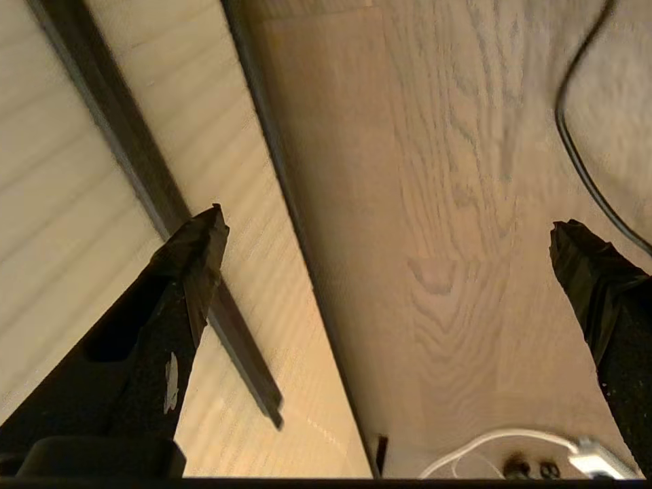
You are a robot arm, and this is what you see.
[request] how far is the surface at (206,385) from the surface at (138,206) in real life
Reply in plain English.
[reply] The distance of the surface at (138,206) from the surface at (206,385) is about 13.1 cm.
[request] Between the surface at (317,347) and the surface at (612,200), how far is it? Reply in plain English.
[reply] The Euclidean distance from the surface at (612,200) to the surface at (317,347) measures 35.6 cm.
[request] What's the distance from my viewpoint to the surface at (206,385)? Reply in plain English.
[reply] As far as I can tell, the surface at (206,385) is 30.2 cm from the camera.
[request] Check whether the distance from the camera to the surface at (445,306) is below 25 cm.
[reply] no
[request] Determine the distance from the surface at (41,276) to the surface at (252,176). Reply in plain English.
[reply] The real-world distance between the surface at (41,276) and the surface at (252,176) is approximately 19.7 cm.
[request] How far does the surface at (317,347) lie from the point of view of this shot? Reply in plain English.
[reply] Measured from the camera, the surface at (317,347) is 51.2 cm away.
